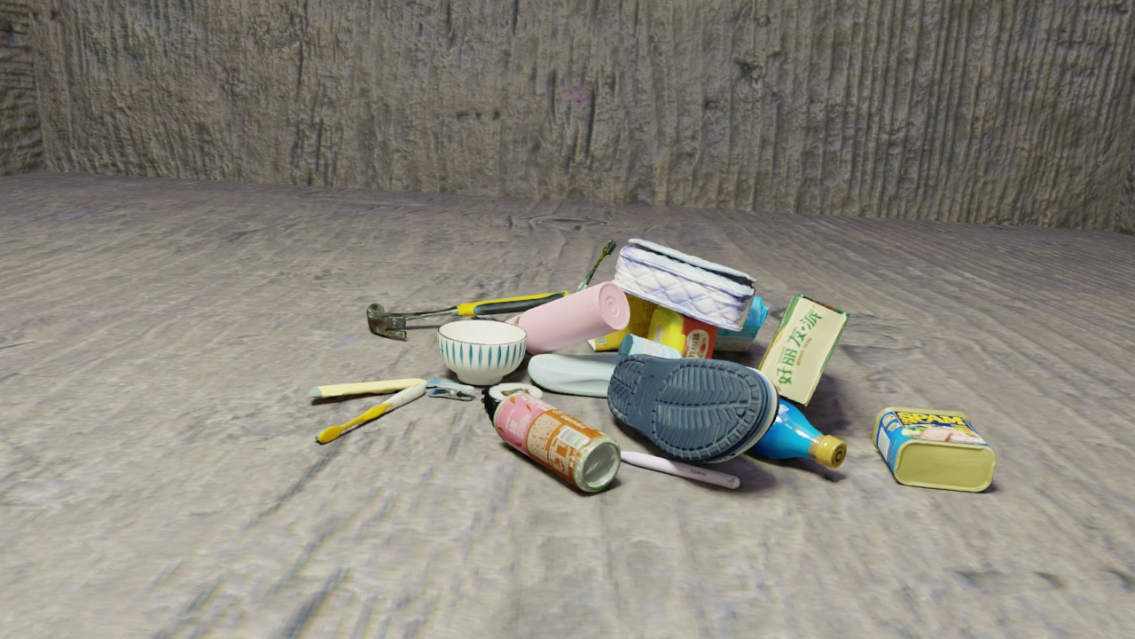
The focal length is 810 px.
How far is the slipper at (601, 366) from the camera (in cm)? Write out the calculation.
Edges: (535, 384), (679, 352)
Physical span parallel to the image plane: about 19.1 cm
Span in pixels = sqrt((679 - 535)^2 + (384 - 352)^2) = 148 px
Depth = focal length * physical span / span in pixels = 810 * 19.1 / 148 = 104.5 cm
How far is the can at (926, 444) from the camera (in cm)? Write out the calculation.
Edges: (873, 443), (994, 454)
Physical span parallel to the image plane: about 12.8 cm
Span in pixels = sqrt((994 - 873)^2 + (454 - 443)^2) = 121 px
Depth = focal length * physical span / span in pixels = 810 * 12.8 / 121 = 85.7 cm
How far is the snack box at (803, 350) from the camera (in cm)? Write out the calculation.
Edges: (822, 303), (779, 394)
Physical span parallel to the image plane: about 12.2 cm
Span in pixels = sqrt((822 - 779)^2 + (394 - 303)^2) = 101 px
Depth = focal length * physical span / span in pixels = 810 * 12.2 / 101 = 97.8 cm
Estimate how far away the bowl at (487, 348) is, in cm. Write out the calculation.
Edges: (439, 350), (526, 350)
Physical span parallel to the image plane: about 11.3 cm
Span in pixels = 526 - 439 = 87 px
Depth = focal length * physical span / span in pixels = 810 * 11.3 / 87 = 105.2 cm
